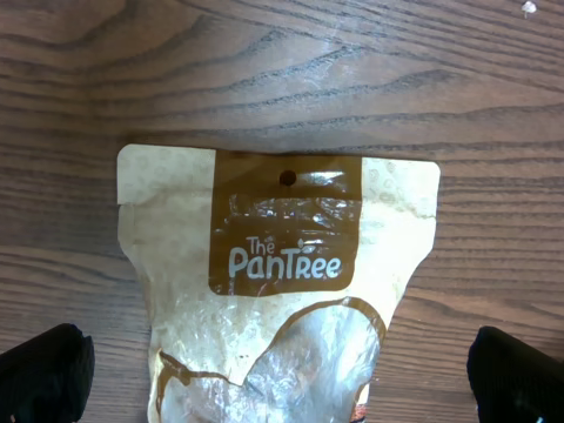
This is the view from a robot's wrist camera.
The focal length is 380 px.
**Question:** Between point column 515, row 37 and point column 441, row 229, which is at greater depth?
**Answer:** point column 441, row 229

**Question:** Camera-to-point column 170, row 102 range? (in m) Digits only.
**Answer:** 0.173

**Question:** Depth estimate for point column 106, row 180, please. (in m) Digits only.
**Answer:** 0.181

